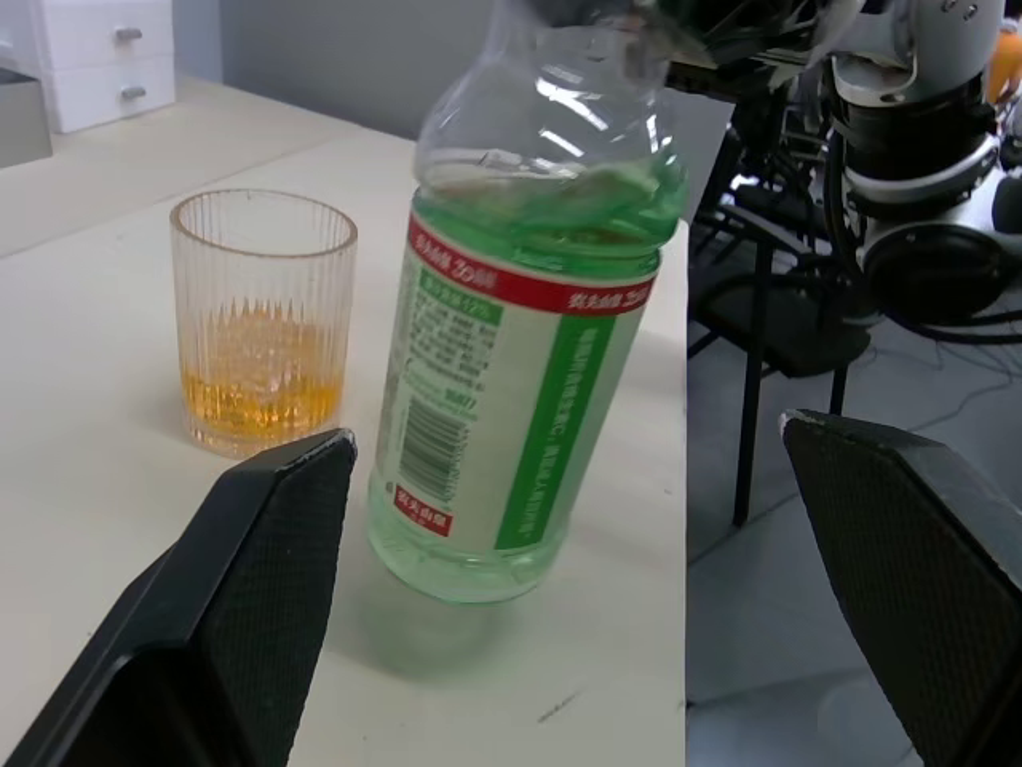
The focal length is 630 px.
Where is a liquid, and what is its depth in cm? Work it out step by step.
Location: (278, 406)
Edges: (186, 395), (340, 359)
Span in pixels = √((340 - 186)² + (395 - 359)²) = 158 px
Actual span ≈ 6.2 cm
Distance from the camera = focal length · actual span / span in pixels = 630 · 6.2 / 158 = 24.7 cm
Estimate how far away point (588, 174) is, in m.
0.134
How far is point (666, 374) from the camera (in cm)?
39.0
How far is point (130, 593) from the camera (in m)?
0.060
